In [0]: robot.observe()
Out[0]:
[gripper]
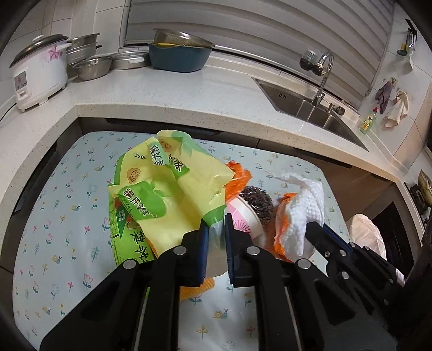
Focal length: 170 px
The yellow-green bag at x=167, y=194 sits 5.7 in from the camera.
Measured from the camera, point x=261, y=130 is 14.7 in away.
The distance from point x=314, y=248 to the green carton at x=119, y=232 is 9.1 in.
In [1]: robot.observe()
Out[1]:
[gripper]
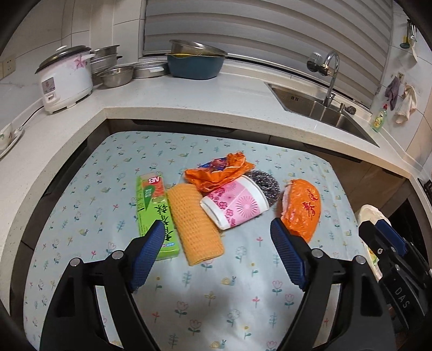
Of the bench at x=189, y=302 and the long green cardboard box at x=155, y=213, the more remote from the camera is the long green cardboard box.
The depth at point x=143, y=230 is 8.7 in.
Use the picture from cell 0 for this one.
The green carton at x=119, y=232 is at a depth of 7.3 in.
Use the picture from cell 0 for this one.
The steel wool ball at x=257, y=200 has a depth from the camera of 9.5 in.
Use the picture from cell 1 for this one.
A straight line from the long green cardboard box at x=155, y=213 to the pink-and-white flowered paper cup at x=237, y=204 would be 5.0 in long.
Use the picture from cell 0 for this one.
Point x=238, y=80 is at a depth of 23.9 in.
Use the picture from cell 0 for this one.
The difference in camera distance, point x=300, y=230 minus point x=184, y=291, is -1.4 in.
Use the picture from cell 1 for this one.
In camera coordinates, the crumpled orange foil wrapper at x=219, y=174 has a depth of 10.9 in.
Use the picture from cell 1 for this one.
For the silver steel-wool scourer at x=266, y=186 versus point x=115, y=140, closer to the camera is the silver steel-wool scourer at x=266, y=186.
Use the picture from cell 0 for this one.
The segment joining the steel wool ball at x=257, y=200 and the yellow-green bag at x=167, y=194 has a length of 5.6 in.
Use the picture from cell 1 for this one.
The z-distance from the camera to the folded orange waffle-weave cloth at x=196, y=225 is 9.1 in.
